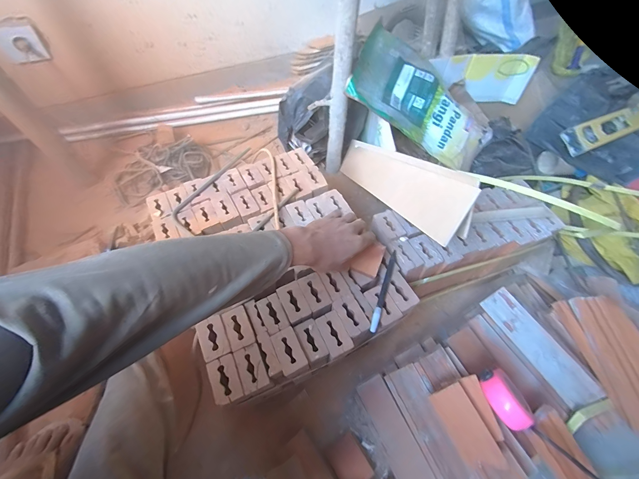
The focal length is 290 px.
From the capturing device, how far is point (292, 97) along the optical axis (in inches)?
29.84

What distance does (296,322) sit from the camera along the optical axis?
45.0cm

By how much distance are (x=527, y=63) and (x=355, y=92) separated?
61.9 centimetres

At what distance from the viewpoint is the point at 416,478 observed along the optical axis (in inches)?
19.70

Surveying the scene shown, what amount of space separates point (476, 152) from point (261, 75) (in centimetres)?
87.1

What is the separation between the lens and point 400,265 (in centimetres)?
50.0

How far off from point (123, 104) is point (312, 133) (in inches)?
28.96

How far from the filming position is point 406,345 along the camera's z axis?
2.023ft

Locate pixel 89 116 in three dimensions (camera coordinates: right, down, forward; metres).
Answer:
(-0.812, -0.433, 1.006)

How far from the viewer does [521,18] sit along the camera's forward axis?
94.3 centimetres

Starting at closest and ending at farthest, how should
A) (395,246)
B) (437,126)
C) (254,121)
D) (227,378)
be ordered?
(227,378), (395,246), (437,126), (254,121)

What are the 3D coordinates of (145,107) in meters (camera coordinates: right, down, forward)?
(-0.660, -0.500, 1.079)

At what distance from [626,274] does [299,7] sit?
1267 mm

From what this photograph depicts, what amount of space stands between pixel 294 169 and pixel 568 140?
59.5cm

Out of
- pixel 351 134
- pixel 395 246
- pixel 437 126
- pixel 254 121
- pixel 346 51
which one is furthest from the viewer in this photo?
pixel 254 121

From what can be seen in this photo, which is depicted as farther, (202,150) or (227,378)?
(202,150)

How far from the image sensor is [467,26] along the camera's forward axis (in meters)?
0.972

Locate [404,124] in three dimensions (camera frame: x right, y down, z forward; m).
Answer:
(0.220, -0.298, 0.736)

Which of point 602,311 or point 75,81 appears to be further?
point 75,81

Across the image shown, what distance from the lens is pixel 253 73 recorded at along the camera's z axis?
3.753ft

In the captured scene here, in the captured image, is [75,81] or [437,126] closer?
[437,126]

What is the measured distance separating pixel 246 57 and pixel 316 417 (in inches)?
47.51

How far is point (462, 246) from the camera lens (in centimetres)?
53.0
